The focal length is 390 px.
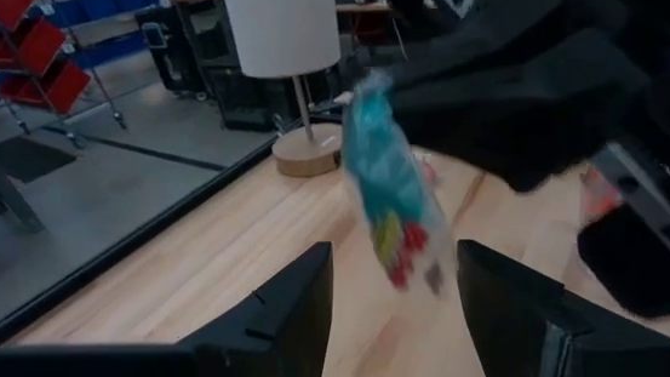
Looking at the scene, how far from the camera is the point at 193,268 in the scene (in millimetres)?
515

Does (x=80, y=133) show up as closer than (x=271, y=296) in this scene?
No

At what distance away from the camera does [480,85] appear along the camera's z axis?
113mm

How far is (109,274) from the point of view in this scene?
0.538 meters

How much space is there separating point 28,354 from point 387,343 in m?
0.358

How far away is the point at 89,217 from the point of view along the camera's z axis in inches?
96.44

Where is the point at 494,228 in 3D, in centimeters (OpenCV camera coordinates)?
(19.3, 4.8, 46.2)

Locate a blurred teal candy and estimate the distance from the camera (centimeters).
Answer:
(383, 194), 8.8 centimeters

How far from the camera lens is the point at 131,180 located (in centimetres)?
279.3

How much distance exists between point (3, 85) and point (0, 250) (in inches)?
76.90

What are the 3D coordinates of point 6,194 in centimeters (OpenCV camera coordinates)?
(-198.3, 3.7, 246.3)

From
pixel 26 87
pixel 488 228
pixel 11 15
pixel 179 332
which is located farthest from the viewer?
pixel 26 87

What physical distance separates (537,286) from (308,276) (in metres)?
0.045

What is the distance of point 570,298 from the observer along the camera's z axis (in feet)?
0.224

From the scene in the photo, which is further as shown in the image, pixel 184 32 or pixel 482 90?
pixel 184 32

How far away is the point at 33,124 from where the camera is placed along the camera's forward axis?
12.442ft

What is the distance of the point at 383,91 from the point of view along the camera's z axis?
0.105m

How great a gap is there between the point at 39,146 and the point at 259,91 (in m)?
2.202
